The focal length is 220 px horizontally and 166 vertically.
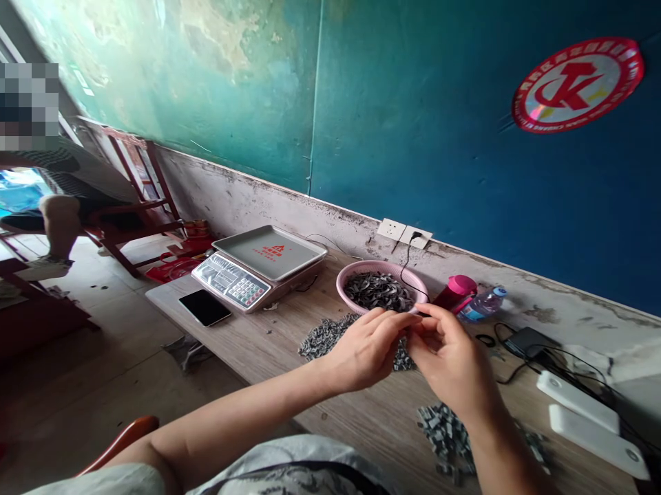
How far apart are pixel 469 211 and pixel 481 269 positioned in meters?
0.26

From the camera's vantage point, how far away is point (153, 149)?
1.25m

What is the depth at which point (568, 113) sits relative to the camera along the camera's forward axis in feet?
1.13

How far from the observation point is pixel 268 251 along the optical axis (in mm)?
776

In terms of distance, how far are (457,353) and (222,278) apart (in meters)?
0.70

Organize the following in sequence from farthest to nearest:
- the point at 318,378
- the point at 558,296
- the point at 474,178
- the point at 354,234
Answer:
1. the point at 354,234
2. the point at 558,296
3. the point at 474,178
4. the point at 318,378

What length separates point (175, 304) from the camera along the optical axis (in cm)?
68.8

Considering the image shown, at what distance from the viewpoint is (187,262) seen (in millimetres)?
1407

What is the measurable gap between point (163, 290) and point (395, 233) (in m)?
0.80

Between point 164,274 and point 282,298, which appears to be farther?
point 164,274

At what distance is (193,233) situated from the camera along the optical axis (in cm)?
177.4

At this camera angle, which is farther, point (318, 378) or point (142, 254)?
point (142, 254)

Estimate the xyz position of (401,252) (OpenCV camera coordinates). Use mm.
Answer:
(268, 24, 785)

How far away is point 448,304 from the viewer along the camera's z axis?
27.23 inches

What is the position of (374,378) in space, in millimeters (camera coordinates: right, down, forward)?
(45, 172, 213)

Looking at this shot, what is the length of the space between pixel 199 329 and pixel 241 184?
884 millimetres

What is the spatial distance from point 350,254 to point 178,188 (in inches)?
57.24

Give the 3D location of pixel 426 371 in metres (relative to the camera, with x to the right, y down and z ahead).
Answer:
(0.091, 0.153, 0.196)

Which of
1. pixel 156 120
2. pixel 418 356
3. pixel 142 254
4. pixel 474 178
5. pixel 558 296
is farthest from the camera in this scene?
pixel 142 254

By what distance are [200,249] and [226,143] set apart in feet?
3.70

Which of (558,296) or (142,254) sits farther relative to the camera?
(142,254)

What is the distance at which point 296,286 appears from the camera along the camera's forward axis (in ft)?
2.42

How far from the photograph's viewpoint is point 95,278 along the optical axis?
1801 mm
